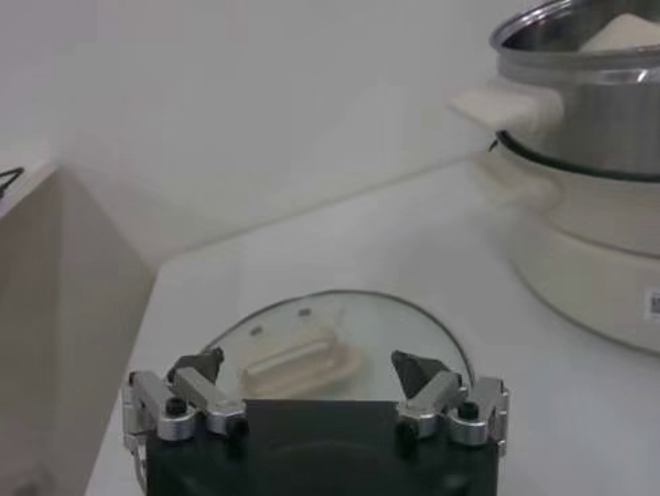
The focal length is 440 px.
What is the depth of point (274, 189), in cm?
67.8
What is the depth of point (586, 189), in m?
0.283
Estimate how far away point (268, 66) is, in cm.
59.2
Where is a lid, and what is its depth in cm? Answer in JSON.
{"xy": [310, 348], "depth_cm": 37.7}
